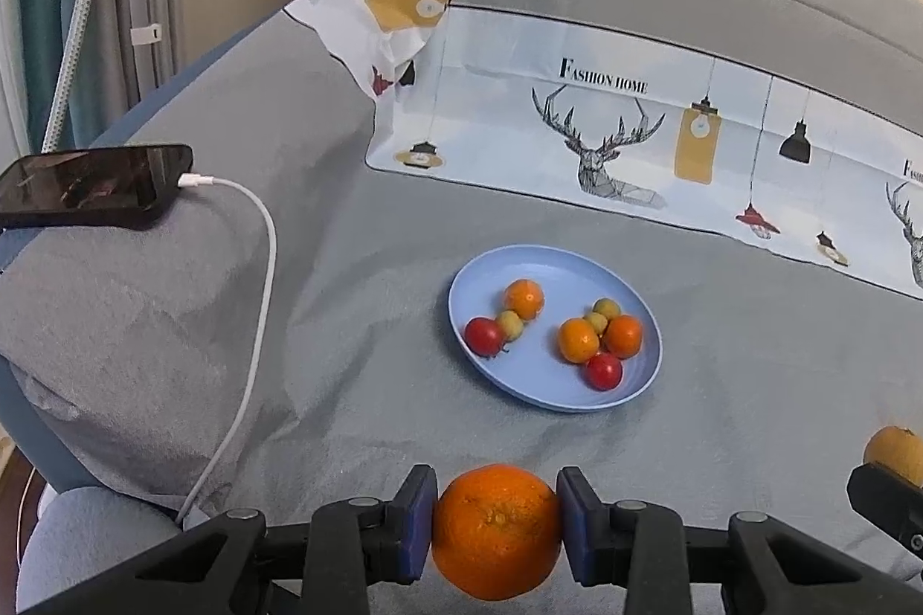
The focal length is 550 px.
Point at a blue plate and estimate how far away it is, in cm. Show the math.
Position in the image: (492, 272)
Edge pixels: (452, 281), (654, 377)
Apparent span = √((654 − 452)² + (377 − 281)²) = 224 px
True span ≈ 19.9 cm
Depth = focal length × true span / apparent span = 550 × 19.9 / 224 = 48.9 cm
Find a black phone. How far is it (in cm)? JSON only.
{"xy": [83, 194], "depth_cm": 25.8}
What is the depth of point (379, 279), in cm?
49.7
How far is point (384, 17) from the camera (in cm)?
58.6
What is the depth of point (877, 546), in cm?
39.3
